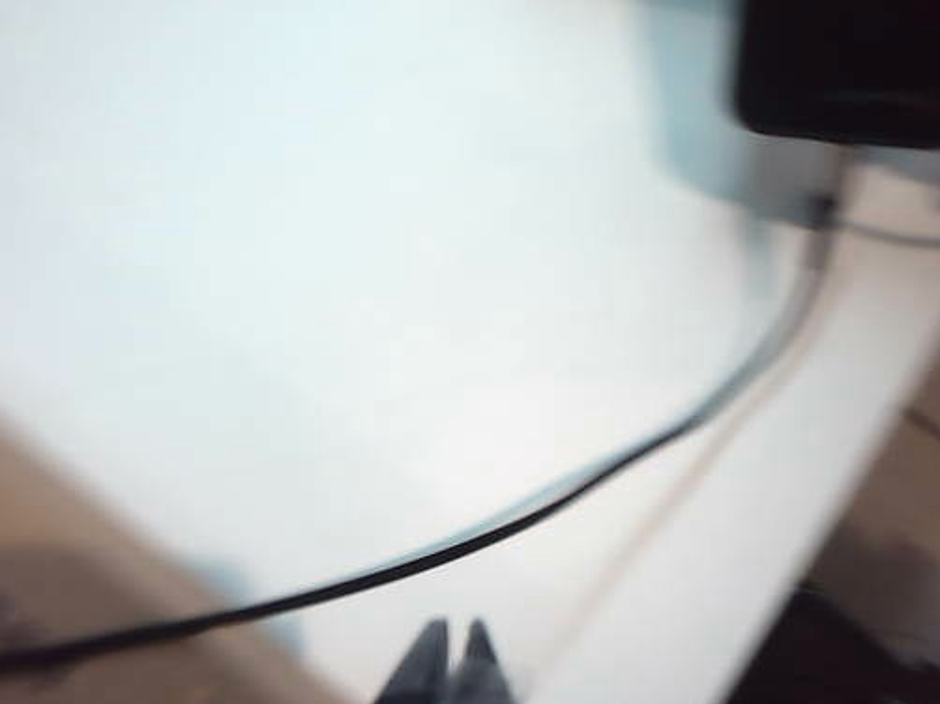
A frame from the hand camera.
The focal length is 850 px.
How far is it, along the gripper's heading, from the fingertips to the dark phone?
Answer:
Estimated 22 centimeters.
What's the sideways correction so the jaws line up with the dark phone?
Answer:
11 centimeters to the right.
